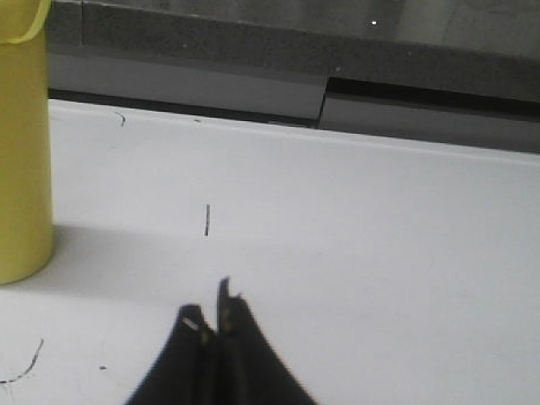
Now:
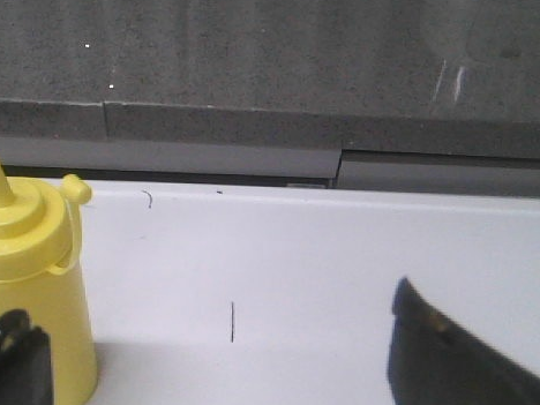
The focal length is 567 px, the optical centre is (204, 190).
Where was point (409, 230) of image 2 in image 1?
[393, 164]
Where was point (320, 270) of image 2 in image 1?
[301, 187]
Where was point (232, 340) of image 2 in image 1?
[206, 235]
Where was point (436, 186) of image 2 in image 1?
[420, 132]
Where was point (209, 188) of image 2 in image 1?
[187, 117]
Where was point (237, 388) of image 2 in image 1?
[209, 273]
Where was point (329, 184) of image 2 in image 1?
[311, 125]
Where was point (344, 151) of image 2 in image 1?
[330, 82]
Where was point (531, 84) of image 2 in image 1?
[515, 35]
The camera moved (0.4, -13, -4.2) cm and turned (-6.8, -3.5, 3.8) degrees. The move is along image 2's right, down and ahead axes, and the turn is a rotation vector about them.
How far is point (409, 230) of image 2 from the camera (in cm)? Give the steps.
Match in image 1: (393, 164)
Lens distortion: small
Without the rotation = (393, 164) rotated by (6.8, 3.5, -3.8) degrees = (431, 80)
Shift in y = 80 - 230 = -150 px
Pixels from centre = 80 - 190 = -110 px
Depth = (focal length * move down - pixels from centre * move ahead) / shift = (567 * (-13) - (-110) * (-4.2)) / (-150) = (-7371 - 462) / (-150) = -7833 / (-150) = 52.2 cm
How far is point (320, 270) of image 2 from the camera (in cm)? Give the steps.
Match in image 1: (301, 187)
Lens distortion: small
Without the rotation = (301, 187) rotated by (6.8, 3.5, -3.8) degrees = (335, 111)
Shift in y = 111 - 270 = -159 px
Pixels from centre = 111 - 190 = -79 px
Depth = (focal length * move down - pixels from centre * move ahead) / shift = (567 * (-13) - (-79) * (-4.2)) / (-159) = (-7371 - 331.8) / (-159) = -7702.8 / (-159) = 48.4 cm
